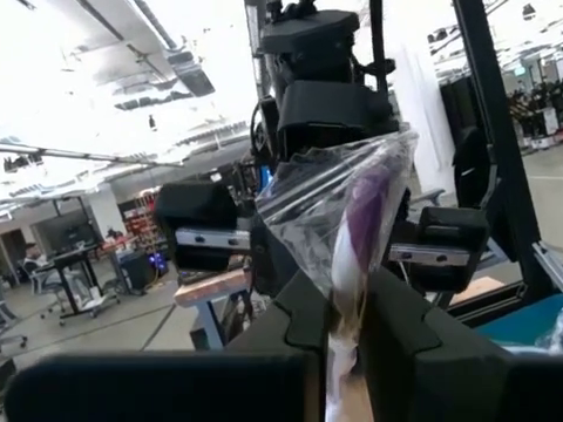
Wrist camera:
Operator: More than 6.9 ft between the camera and point (112, 106)?
Robot: yes
Operator: How far does the camera sit from point (121, 313) (feet)? Tell me briefly.
Robot: The z-distance from the camera to point (121, 313) is 16.0 ft.
Operator: Find the depth of point (188, 238). Report lengths in feet. Tell me briefly.
Robot: The camera sees point (188, 238) at a depth of 0.8 ft.
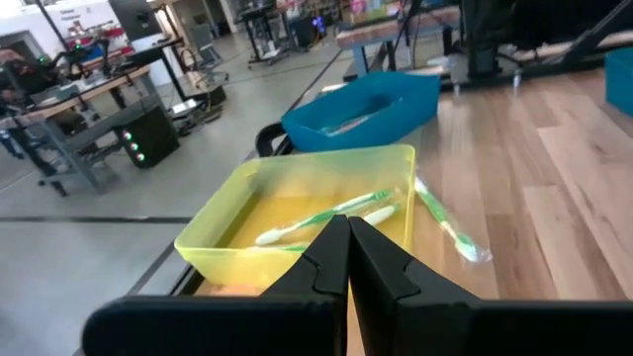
Operator: More than 3.1 ft between the camera and point (306, 195)?
Robot: no
Operator: How far does the camera sit from point (83, 116) (feet)? Tell me briefly.
Robot: The z-distance from the camera to point (83, 116) is 10.6 ft.
Operator: Find the depth of point (39, 304). Report lengths in feet. Tell me briefly.
Robot: The camera sees point (39, 304) at a depth of 6.1 ft.
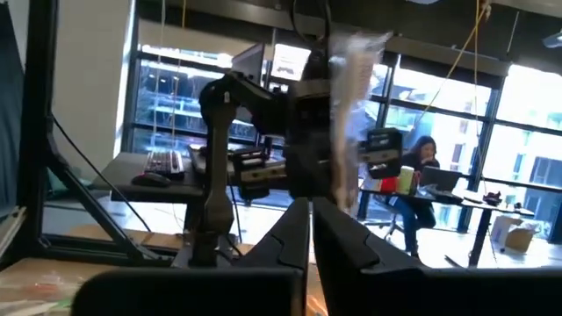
Operator: More than 7.1 ft between the camera and point (93, 46)?
Robot: yes
Operator: How far does the camera sit from point (95, 113) (feet)? Tell me briefly.
Robot: The z-distance from the camera to point (95, 113) is 10.5 ft.
Operator: Find the depth of point (165, 70). Report lengths in feet. Tell me briefly.
Robot: The camera sees point (165, 70) at a depth of 11.2 ft.
